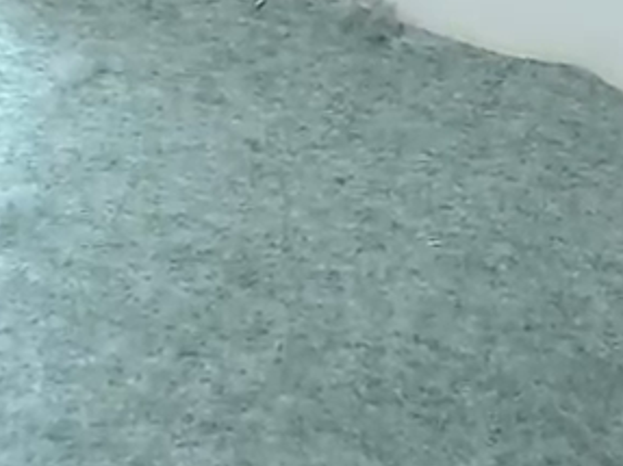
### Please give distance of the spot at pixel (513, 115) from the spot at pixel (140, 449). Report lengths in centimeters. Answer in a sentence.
My estimate is 22.6 cm.

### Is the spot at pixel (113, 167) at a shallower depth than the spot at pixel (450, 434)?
No.

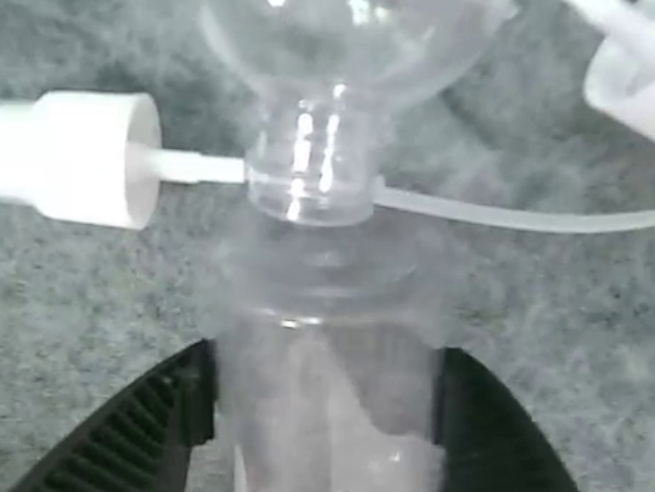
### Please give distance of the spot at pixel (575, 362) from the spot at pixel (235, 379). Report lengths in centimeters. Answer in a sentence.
My estimate is 7.8 cm.

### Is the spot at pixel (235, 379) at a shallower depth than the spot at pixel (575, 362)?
Yes.

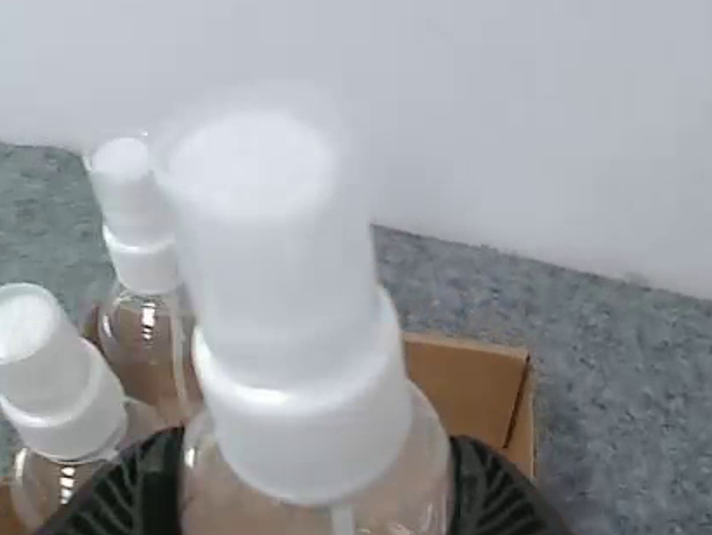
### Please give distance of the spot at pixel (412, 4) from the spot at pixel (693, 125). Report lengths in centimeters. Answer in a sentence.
My estimate is 12.3 cm.

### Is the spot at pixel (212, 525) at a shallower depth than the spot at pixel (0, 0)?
Yes.

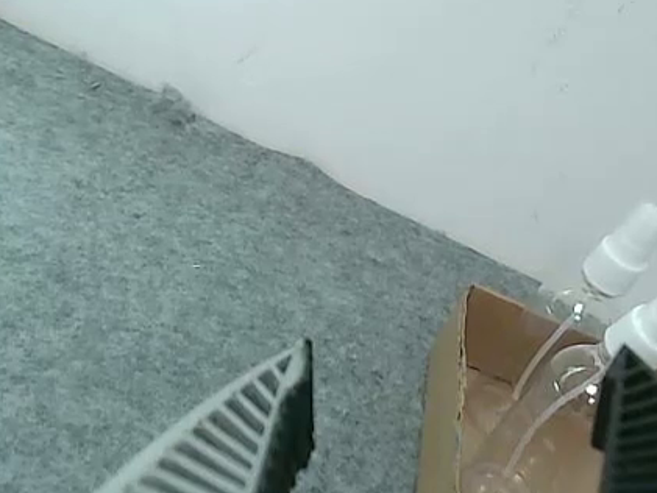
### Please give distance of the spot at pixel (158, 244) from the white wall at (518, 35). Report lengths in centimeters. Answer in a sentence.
My estimate is 24.9 cm.

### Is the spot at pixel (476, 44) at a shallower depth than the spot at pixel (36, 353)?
No.

